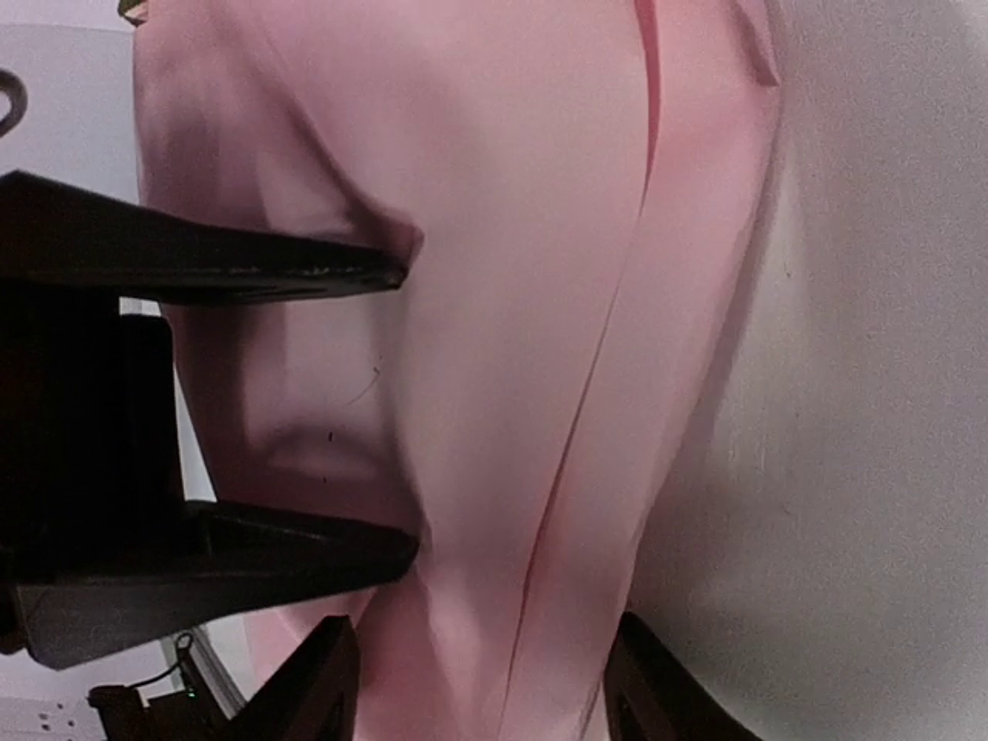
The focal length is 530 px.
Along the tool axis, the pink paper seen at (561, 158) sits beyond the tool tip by 2.9 cm.
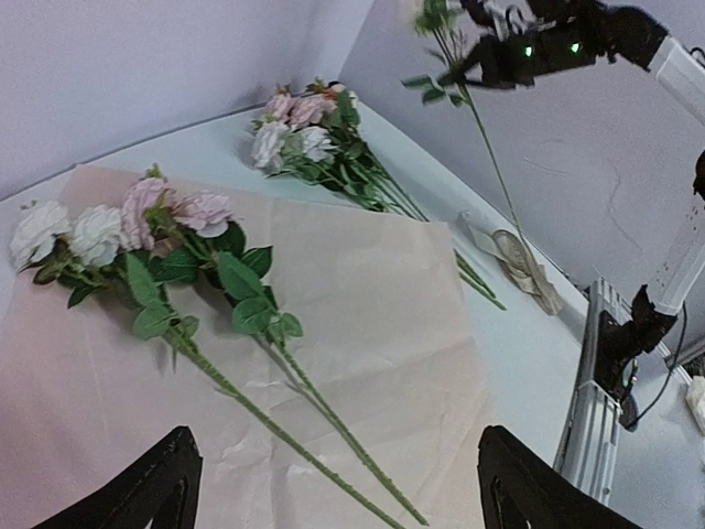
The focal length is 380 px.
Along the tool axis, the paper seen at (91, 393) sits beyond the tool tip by 12.2 cm.
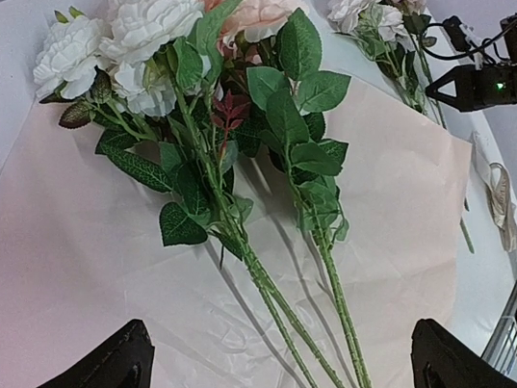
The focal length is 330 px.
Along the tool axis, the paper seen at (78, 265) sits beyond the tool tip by 9.2 cm.
